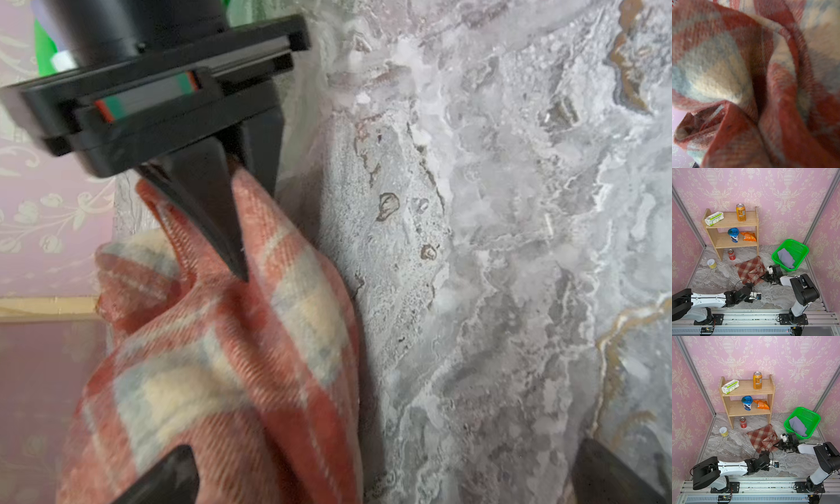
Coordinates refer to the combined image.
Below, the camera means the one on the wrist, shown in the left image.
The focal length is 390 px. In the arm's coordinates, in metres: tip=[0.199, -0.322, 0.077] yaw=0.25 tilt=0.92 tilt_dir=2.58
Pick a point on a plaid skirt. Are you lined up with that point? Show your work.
Plaid skirt: pixel (223, 380)
Going straight down, the gripper lands at: (508, 405)
Offset right in the image ≈ -0.078 m
Offset up in the image ≈ 0.009 m
Image right, in the arm's axes = (cos(yaw), sin(yaw)) = (cos(0.25), sin(0.25)) = (0.969, 0.247)
Image up, in the arm's axes = (-sin(yaw), cos(yaw)) = (-0.247, 0.969)
Move = offset right × image right + offset up × image up = -0.078 × (0.969, 0.247) + 0.009 × (-0.247, 0.969) = (-0.078, -0.011) m
Target = tip + move = (0.199, -0.322) + (-0.078, -0.011) = (0.121, -0.333) m
Distance to move = √((-0.078)² + (-0.011)²) = 0.079 m
Lined up (within 0.02 m)? 0.079 ≥ 0.02, so no
